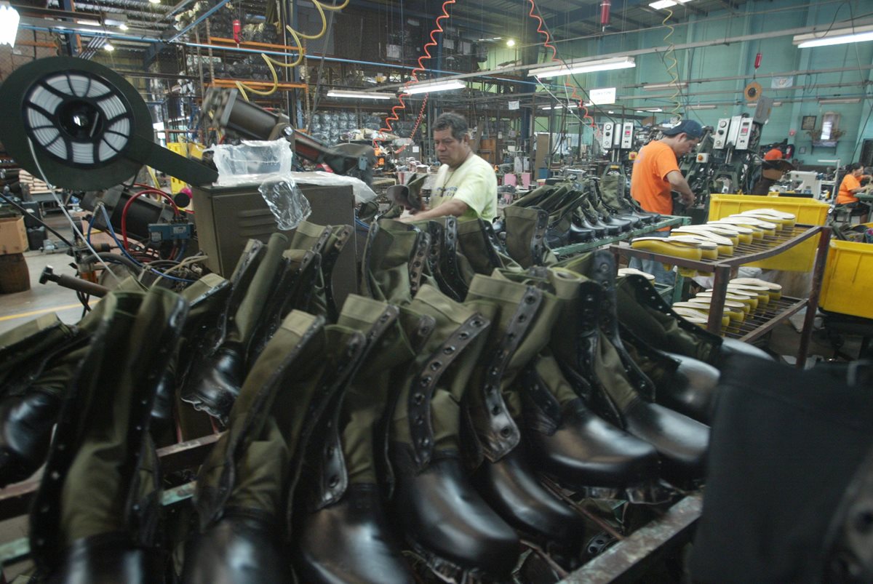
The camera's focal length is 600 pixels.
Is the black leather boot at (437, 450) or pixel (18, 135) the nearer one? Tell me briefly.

The black leather boot at (437, 450), it seems.

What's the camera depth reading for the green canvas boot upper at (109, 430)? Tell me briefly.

Maybe 53 cm.

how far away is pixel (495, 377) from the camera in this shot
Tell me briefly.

It's about 64 cm away.

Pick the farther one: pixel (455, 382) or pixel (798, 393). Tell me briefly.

The more distant is pixel (455, 382).

